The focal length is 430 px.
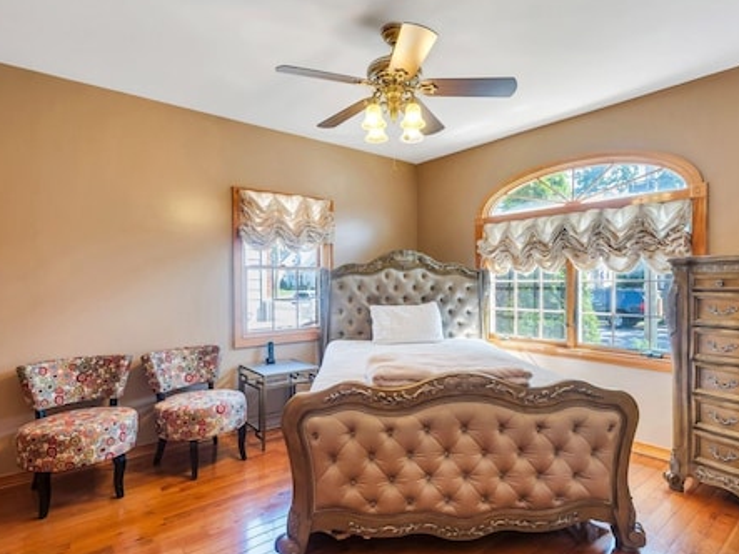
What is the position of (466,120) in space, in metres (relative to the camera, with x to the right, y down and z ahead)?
(0.88, -1.41, 3.88)

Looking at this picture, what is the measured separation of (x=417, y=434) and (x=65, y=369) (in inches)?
100

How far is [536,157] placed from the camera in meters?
4.11

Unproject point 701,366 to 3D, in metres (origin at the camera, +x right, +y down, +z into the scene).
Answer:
(2.10, 0.57, 2.68)

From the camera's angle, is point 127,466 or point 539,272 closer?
point 127,466

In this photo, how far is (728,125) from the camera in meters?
2.98

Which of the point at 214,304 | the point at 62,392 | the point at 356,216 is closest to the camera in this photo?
the point at 62,392

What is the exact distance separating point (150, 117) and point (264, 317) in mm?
1944

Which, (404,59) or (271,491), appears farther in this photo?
(271,491)

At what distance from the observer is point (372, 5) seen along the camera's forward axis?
2250mm

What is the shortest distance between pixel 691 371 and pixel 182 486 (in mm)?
3461

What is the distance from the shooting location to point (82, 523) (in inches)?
99.0

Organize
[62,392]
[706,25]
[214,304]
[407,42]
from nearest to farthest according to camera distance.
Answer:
[407,42]
[706,25]
[62,392]
[214,304]

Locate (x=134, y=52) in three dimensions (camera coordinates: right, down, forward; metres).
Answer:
(-1.49, -1.42, 2.77)

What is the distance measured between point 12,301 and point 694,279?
4499mm

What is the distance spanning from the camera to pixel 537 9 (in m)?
2.28

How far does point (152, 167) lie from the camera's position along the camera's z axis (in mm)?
3507

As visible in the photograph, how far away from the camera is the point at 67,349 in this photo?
313 cm

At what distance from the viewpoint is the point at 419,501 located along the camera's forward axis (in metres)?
2.11

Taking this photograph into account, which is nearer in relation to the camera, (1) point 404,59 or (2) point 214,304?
(1) point 404,59

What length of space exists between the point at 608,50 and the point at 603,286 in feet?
6.23

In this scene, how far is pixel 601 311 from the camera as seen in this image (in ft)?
12.3

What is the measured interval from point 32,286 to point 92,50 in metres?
1.63
